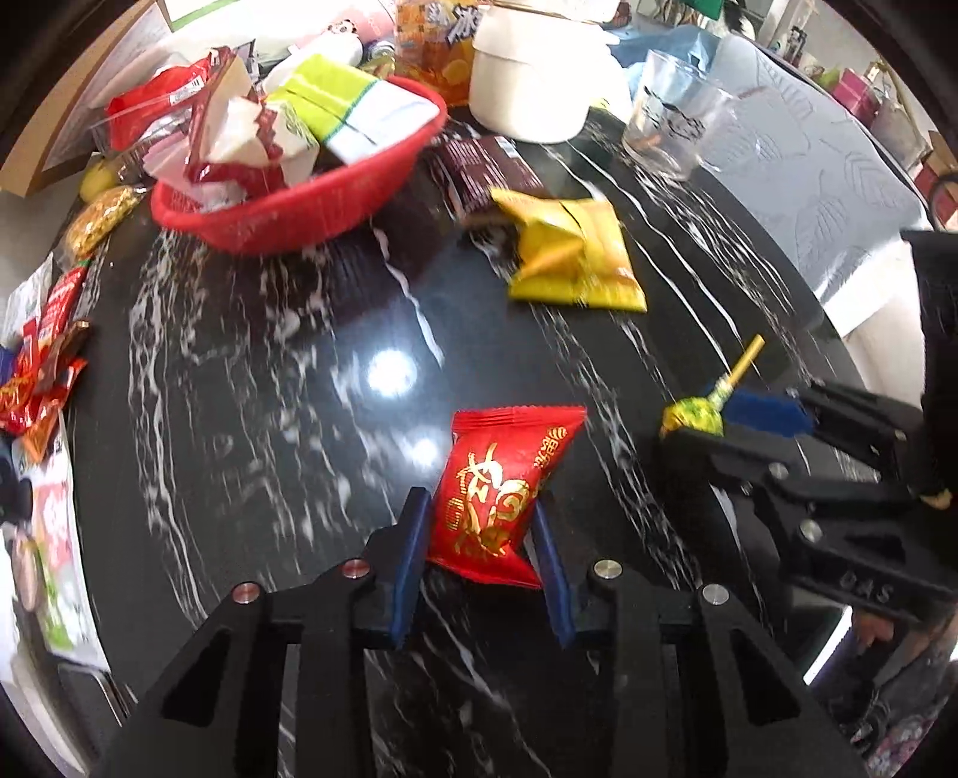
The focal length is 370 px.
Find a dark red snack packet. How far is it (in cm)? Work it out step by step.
Pixel: (503, 452)
Opposite edges: (479, 582), (521, 406)
Span in pixels = √((521 - 479)² + (582 - 406)²) = 181 px
True span ≈ 5.8 cm
Depth = focal length × true span / span in pixels = 370 × 5.8 / 181 = 11.9 cm
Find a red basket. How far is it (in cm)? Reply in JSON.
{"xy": [324, 206], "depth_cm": 13.5}
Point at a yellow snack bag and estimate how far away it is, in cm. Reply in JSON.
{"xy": [573, 255], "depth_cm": 15.2}
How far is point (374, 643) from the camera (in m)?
0.07
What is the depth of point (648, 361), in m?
0.17
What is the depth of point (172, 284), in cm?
16.2
